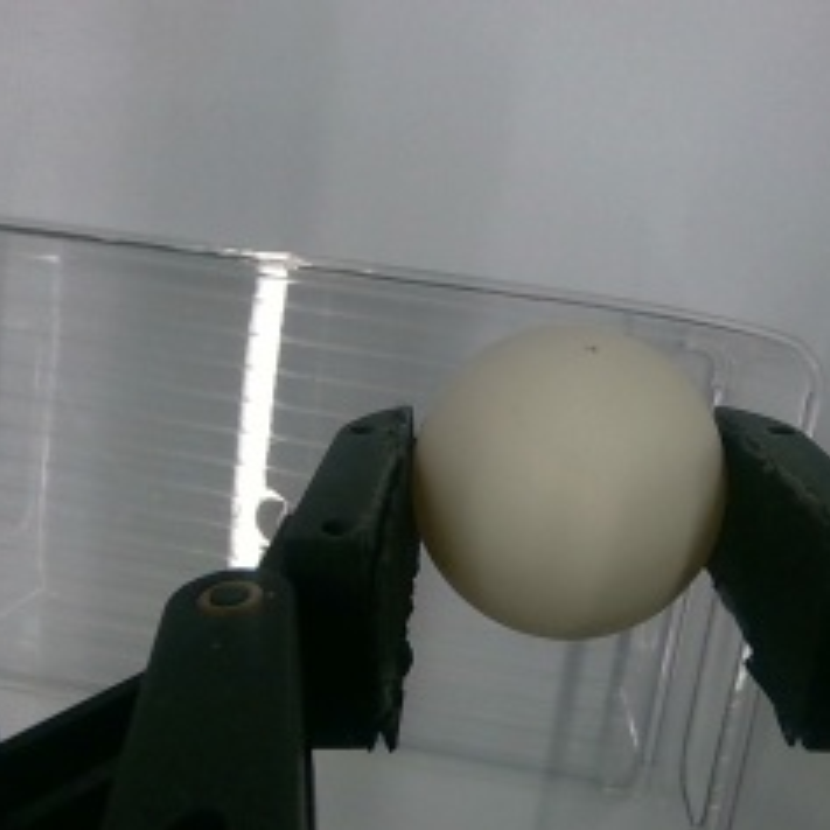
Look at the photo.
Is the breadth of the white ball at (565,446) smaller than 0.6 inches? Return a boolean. False
